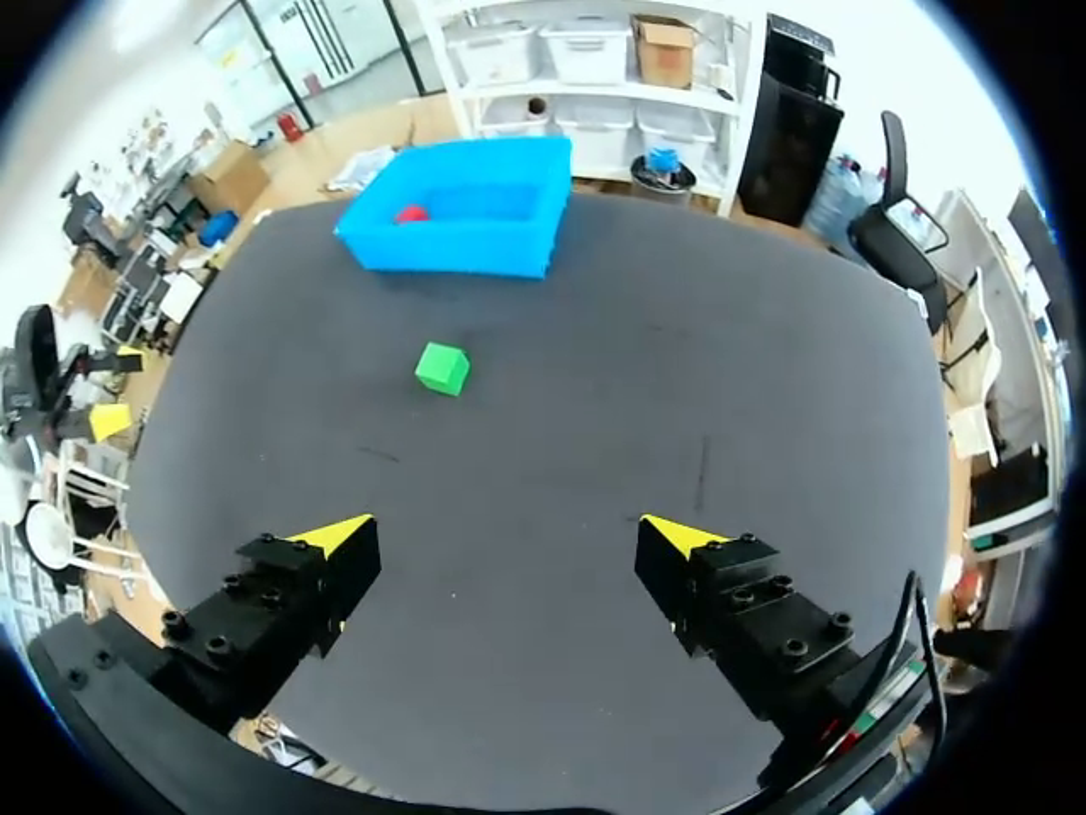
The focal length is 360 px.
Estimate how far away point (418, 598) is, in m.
0.232
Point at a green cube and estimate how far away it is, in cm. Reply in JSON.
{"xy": [443, 369], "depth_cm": 27.4}
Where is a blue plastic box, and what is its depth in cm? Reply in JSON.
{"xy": [492, 196], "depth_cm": 38.9}
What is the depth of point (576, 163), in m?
1.265
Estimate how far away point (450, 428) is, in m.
0.283
